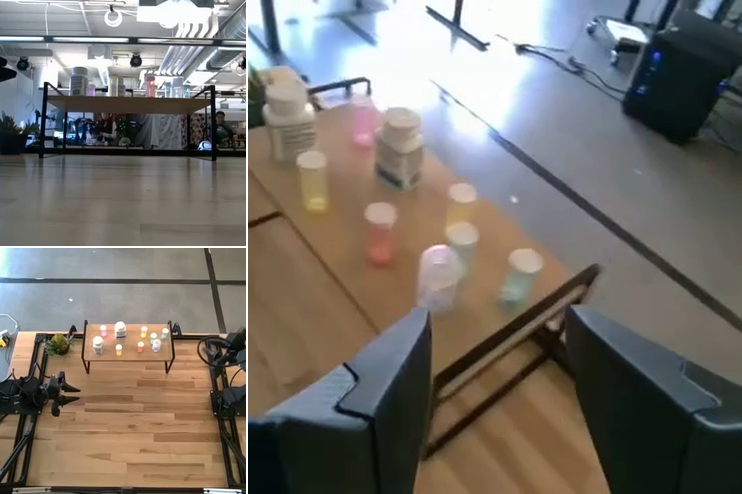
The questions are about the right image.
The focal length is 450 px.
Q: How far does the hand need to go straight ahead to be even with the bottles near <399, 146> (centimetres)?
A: roughly 37.1 cm
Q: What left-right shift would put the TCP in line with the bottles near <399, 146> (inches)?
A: 3.0 in to the left
